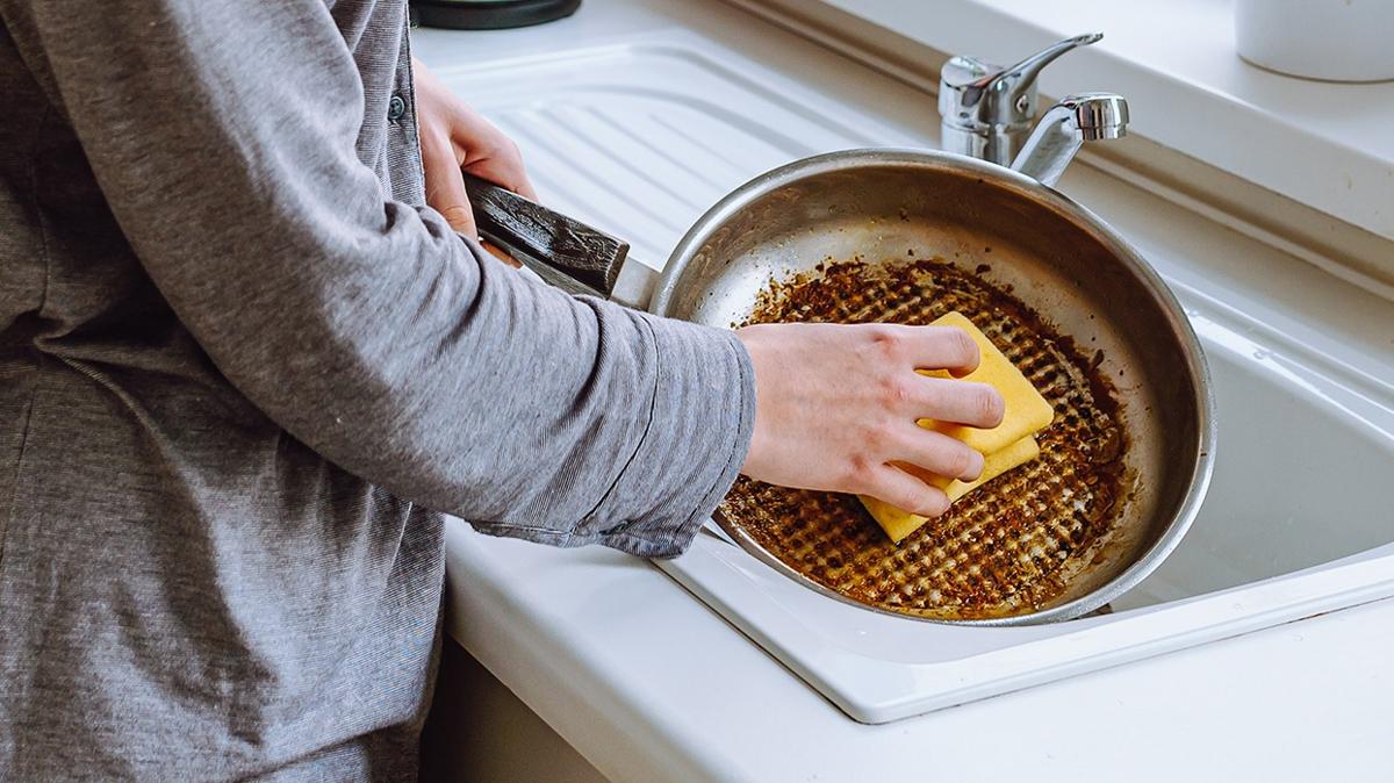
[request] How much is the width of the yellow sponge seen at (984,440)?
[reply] 63 mm
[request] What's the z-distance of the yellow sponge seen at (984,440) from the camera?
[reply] 926 mm
